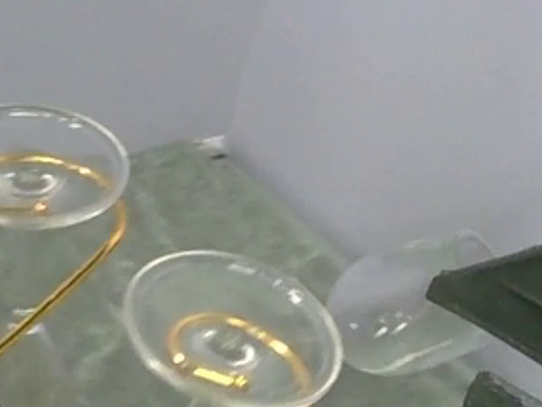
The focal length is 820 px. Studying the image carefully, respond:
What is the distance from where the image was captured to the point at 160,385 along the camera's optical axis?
0.670 m

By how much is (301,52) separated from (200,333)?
69.8 centimetres

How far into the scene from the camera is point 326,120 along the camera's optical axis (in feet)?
2.996

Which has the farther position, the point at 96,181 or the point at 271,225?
the point at 271,225

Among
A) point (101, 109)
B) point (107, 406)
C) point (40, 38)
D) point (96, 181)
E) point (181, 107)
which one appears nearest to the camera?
point (96, 181)

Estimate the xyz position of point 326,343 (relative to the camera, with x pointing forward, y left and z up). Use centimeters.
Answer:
(25.6, -1.7, -4.4)

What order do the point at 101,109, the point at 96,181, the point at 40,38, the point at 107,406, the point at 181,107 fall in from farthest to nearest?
the point at 181,107
the point at 101,109
the point at 40,38
the point at 107,406
the point at 96,181

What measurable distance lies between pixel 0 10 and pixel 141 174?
0.256 meters

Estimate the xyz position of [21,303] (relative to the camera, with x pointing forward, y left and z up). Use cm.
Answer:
(69.7, 21.4, -8.6)

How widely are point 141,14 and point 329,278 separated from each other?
323mm

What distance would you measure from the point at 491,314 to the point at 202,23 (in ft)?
1.910

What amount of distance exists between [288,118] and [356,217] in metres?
0.139

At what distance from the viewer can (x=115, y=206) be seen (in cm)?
83.6

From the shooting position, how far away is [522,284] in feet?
1.237

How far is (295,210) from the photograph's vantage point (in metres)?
0.971

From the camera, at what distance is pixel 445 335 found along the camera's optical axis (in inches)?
16.40

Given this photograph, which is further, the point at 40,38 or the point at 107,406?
the point at 40,38

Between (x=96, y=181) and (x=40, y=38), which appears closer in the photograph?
(x=96, y=181)

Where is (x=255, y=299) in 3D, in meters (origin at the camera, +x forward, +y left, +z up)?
(0.265, 0.005, -0.031)

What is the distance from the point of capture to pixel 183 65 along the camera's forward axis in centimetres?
90.0

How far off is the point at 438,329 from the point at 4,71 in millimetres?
489

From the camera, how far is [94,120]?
854 millimetres

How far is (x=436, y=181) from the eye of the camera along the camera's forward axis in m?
0.835
